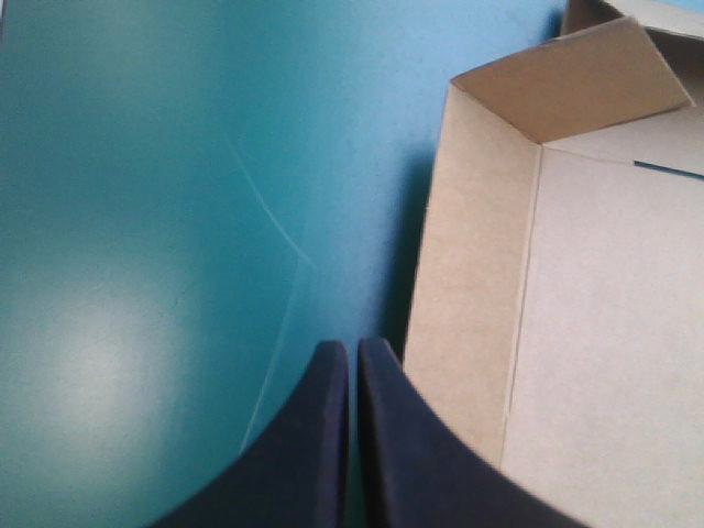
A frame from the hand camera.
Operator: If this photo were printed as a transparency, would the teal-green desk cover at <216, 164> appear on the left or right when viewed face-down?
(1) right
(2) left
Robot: 1
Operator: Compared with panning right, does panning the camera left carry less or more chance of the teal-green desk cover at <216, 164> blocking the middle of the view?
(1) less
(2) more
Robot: 2
